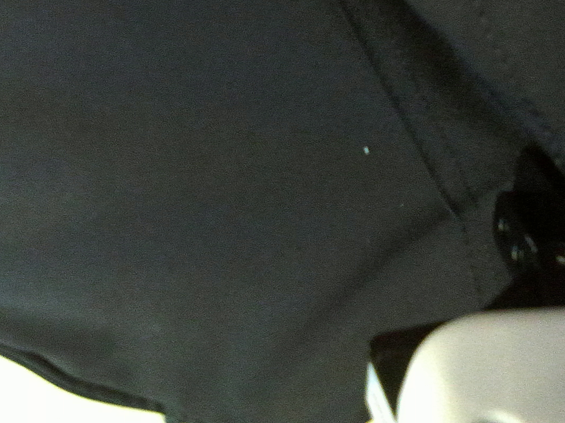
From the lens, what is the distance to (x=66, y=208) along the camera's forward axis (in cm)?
21.5

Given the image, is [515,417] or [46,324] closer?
[515,417]

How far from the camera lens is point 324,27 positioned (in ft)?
0.584

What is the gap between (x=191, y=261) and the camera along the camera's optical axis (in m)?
0.223

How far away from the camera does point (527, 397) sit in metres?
0.074

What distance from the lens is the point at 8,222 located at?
8.72 inches

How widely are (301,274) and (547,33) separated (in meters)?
0.123

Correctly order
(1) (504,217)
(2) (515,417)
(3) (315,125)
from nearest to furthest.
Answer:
1. (2) (515,417)
2. (1) (504,217)
3. (3) (315,125)

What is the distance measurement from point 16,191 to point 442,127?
0.154m

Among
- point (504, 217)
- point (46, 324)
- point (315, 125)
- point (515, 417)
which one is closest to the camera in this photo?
point (515, 417)

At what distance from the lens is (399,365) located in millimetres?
101

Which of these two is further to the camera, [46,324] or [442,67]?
[46,324]

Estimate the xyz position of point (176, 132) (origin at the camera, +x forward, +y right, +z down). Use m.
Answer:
(0.200, -0.037, -0.028)

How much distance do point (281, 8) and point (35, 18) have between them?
3.17 inches

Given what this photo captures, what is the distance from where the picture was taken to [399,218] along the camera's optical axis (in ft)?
0.665

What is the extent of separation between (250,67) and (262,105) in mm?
14

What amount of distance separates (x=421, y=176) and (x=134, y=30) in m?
0.108

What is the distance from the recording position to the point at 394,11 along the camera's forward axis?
170mm

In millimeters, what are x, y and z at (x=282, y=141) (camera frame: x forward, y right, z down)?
(197, 0, -25)

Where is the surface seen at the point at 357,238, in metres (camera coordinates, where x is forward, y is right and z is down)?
(0.209, 0.028, 0.010)

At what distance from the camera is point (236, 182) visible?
0.676 feet

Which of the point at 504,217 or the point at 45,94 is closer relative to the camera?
the point at 504,217

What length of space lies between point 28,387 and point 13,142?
284 mm
